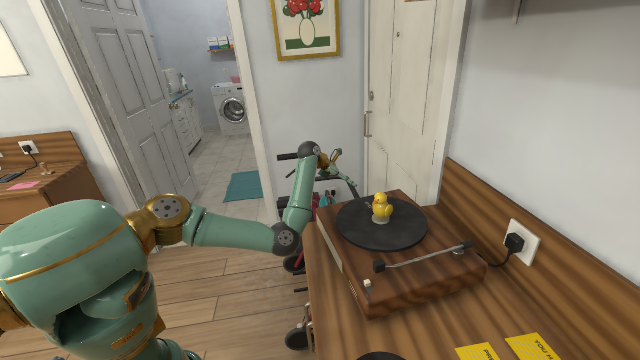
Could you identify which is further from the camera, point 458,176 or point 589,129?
point 458,176

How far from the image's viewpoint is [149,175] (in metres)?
2.158

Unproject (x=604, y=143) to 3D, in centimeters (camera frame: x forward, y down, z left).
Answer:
(47.8, -6.4, -50.1)

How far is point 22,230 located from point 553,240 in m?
1.007

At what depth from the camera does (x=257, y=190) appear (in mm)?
3024

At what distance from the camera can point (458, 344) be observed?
1.924 feet

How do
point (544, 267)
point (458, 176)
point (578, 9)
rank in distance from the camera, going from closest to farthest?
point (578, 9), point (544, 267), point (458, 176)

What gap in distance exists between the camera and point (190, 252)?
2202 mm

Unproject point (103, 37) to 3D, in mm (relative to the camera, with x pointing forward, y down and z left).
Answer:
(1807, -948, 1440)

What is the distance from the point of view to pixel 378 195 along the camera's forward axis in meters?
0.800

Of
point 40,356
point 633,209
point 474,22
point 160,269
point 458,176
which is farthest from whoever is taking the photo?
point 160,269

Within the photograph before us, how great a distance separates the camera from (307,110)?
188.3cm

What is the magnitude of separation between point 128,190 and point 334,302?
6.251ft

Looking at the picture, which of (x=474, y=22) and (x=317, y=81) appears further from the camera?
(x=317, y=81)

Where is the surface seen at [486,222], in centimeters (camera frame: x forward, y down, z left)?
(79.2, 12.4, -48.5)

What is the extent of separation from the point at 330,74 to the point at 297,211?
1.362m

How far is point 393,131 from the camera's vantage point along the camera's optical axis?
4.656ft

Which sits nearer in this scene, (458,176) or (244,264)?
(458,176)

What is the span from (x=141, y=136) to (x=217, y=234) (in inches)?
76.47

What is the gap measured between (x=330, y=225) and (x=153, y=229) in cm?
48.5

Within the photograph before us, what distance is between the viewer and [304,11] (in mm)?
1605

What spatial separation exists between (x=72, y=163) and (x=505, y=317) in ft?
7.752

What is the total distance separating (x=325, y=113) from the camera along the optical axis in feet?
6.266
